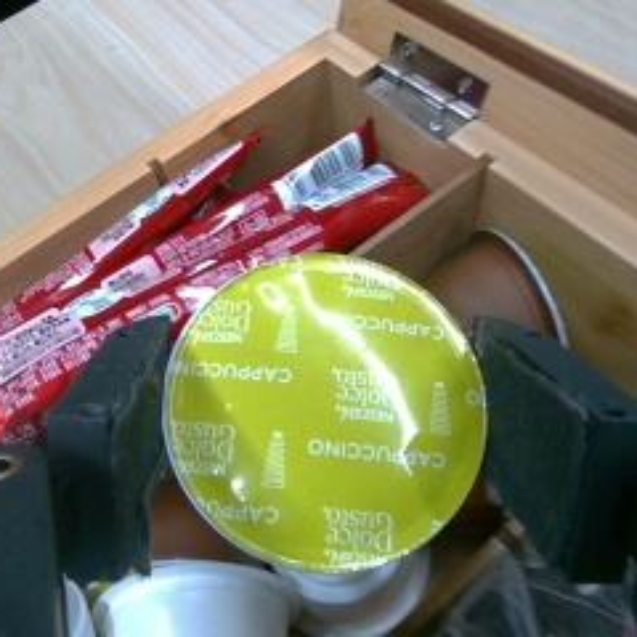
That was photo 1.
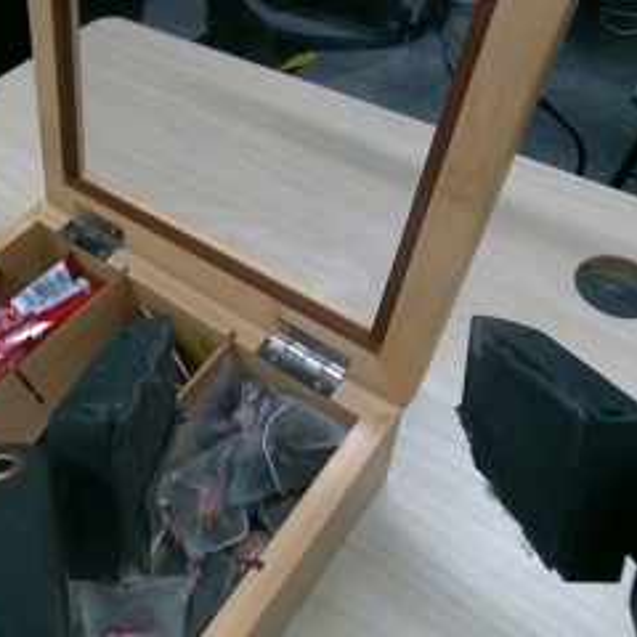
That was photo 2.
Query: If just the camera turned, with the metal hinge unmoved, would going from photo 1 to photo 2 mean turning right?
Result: Yes.
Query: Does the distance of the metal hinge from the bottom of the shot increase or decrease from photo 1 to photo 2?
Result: Decrease.
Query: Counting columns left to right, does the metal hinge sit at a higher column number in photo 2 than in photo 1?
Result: No.
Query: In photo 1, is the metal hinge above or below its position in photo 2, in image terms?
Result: Above.
